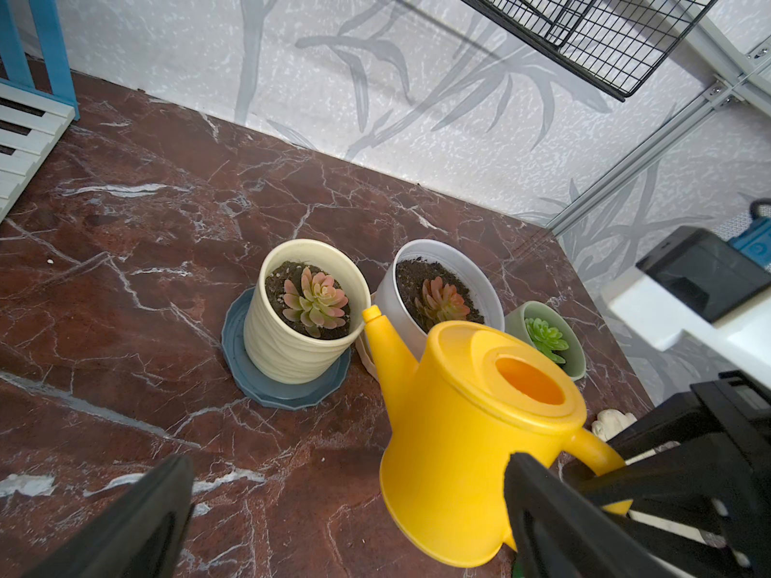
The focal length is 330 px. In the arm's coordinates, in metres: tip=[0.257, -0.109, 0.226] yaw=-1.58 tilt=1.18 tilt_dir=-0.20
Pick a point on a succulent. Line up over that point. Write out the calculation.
Succulent: pixel (548, 340)
Where the gripper would land: (227, 527)
Error right in the image ≈ 0.338 m
Error up in the image ≈ 0.184 m
Image right, in the arm's axes = (cos(yaw), sin(yaw)) = (cos(-1.58), sin(-1.58)) = (-0.009, -1.000)
Image up, in the arm's axes = (-sin(yaw), cos(yaw)) = (1.000, -0.009)
Move = error right · image right + error up · image up = 0.338 · (-0.009, -1.000) + 0.184 · (1.000, -0.009) = (0.181, -0.340) m
New position = tip + move = (0.257, -0.109) + (0.181, -0.340) = (0.438, -0.449) m
Distance to move = √(0.181² + (-0.340)²) = 0.385 m
Lined up to begin with (within 0.02 m)? 0.385 ≥ 0.02, so no
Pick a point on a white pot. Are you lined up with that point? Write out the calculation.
White pot: pixel (291, 356)
Where the gripper would land: (227, 527)
Error right in the image ≈ 0.017 m
Error up in the image ≈ 0.106 m
Image right, in the arm's axes = (cos(yaw), sin(yaw)) = (cos(-1.58), sin(-1.58)) = (-0.009, -1.000)
Image up, in the arm's axes = (-sin(yaw), cos(yaw)) = (1.000, -0.009)
Move = error right · image right + error up · image up = 0.017 · (-0.009, -1.000) + 0.106 · (1.000, -0.009) = (0.106, -0.018) m
New position = tip + move = (0.257, -0.109) + (0.106, -0.018) = (0.363, -0.127) m
Distance to move = √(0.106² + (-0.018)²) = 0.108 m
Lined up (within 0.02 m)? 0.108 ≥ 0.02, so no
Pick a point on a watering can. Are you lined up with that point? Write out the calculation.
Watering can: pixel (487, 402)
Where the gripper would land: (227, 527)
Error right in the image ≈ 0.093 m
Error up in the image ≈ 0.041 m
Image right, in the arm's axes = (cos(yaw), sin(yaw)) = (cos(-1.58), sin(-1.58)) = (-0.009, -1.000)
Image up, in the arm's axes = (-sin(yaw), cos(yaw)) = (1.000, -0.009)
Move = error right · image right + error up · image up = 0.093 · (-0.009, -1.000) + 0.041 · (1.000, -0.009) = (0.040, -0.093) m
New position = tip + move = (0.257, -0.109) + (0.040, -0.093) = (0.297, -0.202) m
Distance to move = √(0.040² + (-0.093)²) = 0.101 m
Lined up (within 0.02 m)? 0.101 ≥ 0.02, so no
